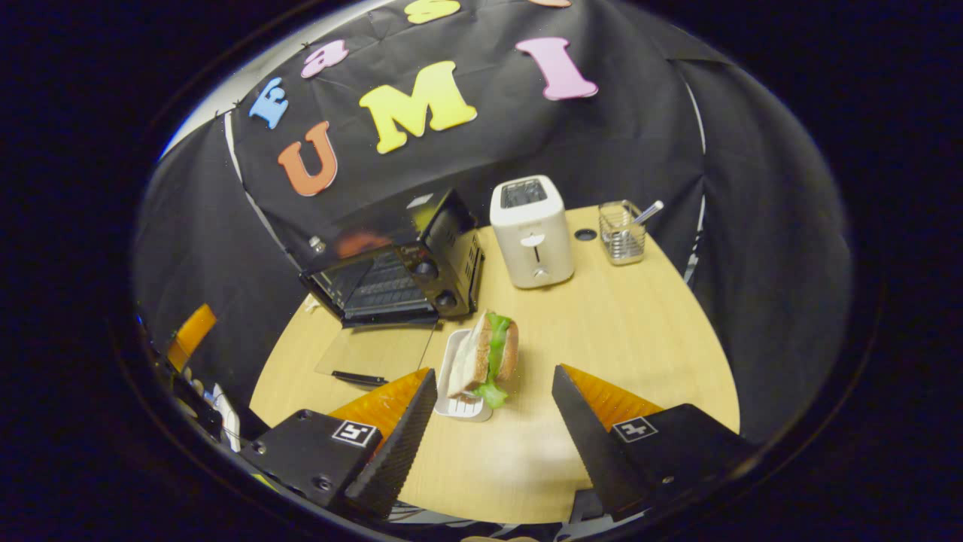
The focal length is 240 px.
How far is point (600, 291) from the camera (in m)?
0.40
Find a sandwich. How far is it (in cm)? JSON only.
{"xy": [486, 356], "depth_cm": 24.0}
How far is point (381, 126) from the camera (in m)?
0.58
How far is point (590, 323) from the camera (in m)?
0.35
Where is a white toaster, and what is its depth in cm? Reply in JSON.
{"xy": [527, 215], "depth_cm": 37.1}
